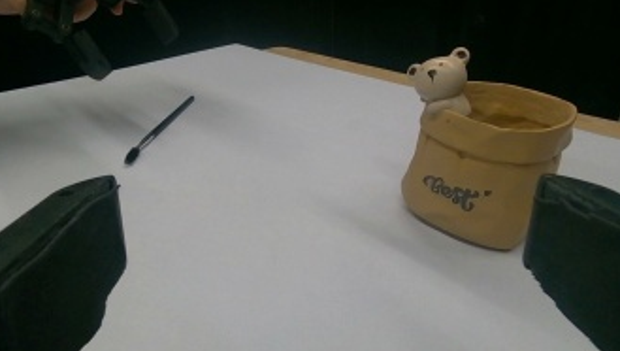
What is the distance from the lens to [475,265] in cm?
23.4

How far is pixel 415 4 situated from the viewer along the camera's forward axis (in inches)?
59.87

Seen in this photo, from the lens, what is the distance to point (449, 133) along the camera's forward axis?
8.88 inches

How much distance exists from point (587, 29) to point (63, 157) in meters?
1.80

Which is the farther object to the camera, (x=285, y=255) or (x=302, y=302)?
(x=285, y=255)

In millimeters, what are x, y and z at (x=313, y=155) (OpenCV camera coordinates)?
(3, -17, 352)

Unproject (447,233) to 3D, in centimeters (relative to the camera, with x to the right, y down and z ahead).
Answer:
(8.4, 3.5, 25.9)

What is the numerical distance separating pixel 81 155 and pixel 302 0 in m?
1.42

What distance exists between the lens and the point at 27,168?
0.33 meters

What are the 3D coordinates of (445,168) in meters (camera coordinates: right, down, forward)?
(0.076, -0.004, 0.234)

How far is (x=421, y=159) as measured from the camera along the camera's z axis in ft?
0.82

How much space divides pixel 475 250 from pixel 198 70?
0.48 m

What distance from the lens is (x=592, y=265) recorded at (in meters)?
0.08

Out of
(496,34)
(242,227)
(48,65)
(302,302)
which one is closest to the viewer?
(302,302)

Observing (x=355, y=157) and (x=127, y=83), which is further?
(x=127, y=83)

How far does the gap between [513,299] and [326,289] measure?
9.3cm

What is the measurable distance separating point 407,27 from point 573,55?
65.2 centimetres

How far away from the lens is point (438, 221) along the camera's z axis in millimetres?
252

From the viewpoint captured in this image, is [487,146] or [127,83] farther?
[127,83]

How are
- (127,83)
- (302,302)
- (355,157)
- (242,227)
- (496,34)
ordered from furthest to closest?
(496,34)
(127,83)
(355,157)
(242,227)
(302,302)

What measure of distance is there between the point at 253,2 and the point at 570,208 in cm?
155.9

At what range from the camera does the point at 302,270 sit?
0.23m

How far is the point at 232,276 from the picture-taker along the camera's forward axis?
0.742 feet
